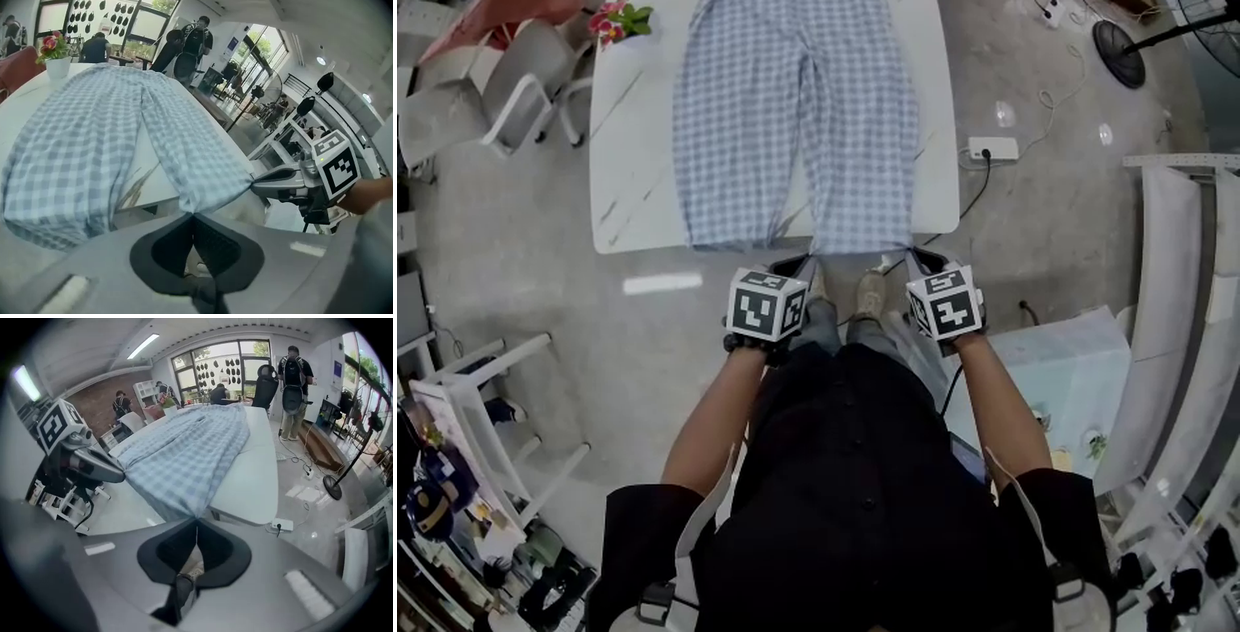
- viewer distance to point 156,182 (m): 0.14
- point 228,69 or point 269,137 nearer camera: point 269,137
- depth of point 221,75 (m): 3.45
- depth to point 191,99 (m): 0.45
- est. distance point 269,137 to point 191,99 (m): 1.31
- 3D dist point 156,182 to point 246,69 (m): 6.00
